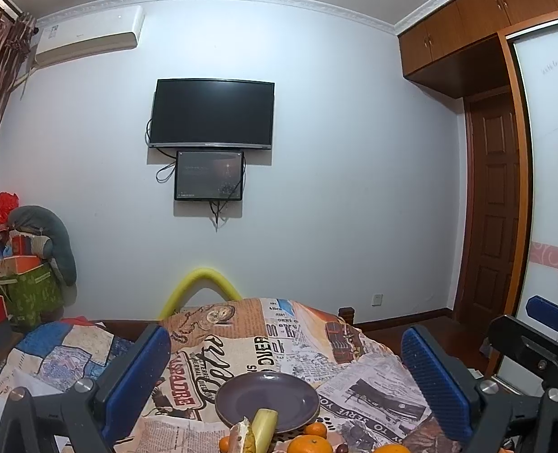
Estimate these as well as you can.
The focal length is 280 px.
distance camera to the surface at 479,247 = 188 cm.
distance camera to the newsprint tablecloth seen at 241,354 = 65 cm.
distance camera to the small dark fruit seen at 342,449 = 31 cm.
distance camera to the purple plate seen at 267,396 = 47 cm.
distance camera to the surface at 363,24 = 175 cm.
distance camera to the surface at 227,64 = 157 cm.
